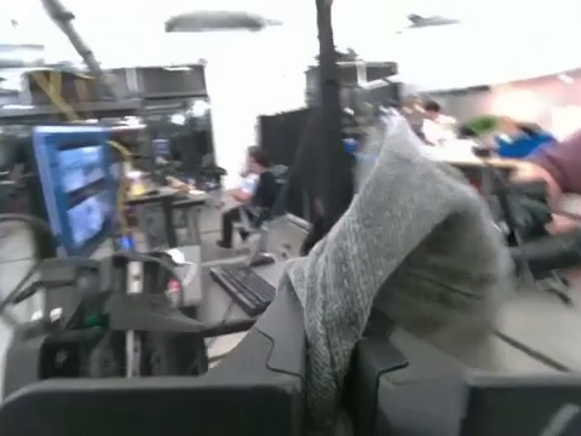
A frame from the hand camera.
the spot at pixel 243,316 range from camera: 47 inches
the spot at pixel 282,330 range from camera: 3 inches
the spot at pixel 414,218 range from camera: 3 inches
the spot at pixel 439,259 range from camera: 4 inches
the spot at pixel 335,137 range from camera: 29 inches
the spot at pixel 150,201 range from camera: 138 inches
